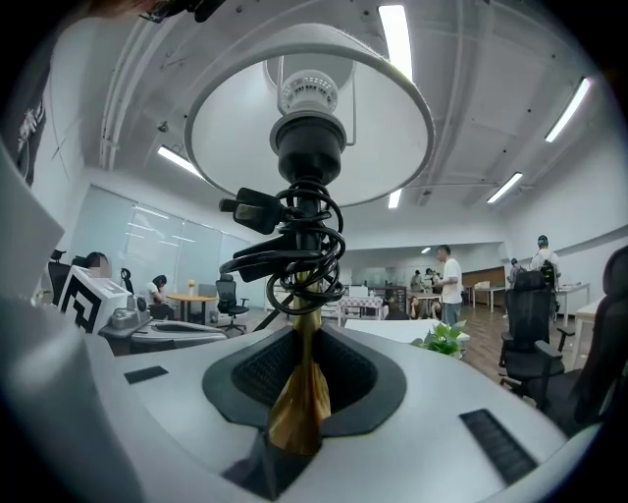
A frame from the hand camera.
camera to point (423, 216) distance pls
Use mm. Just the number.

3740

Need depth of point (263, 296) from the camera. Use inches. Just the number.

192.7

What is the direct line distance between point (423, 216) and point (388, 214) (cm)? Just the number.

107.2

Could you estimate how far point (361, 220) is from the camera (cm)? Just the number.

444.5

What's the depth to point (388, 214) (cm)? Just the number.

415.0

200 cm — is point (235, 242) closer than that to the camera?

no

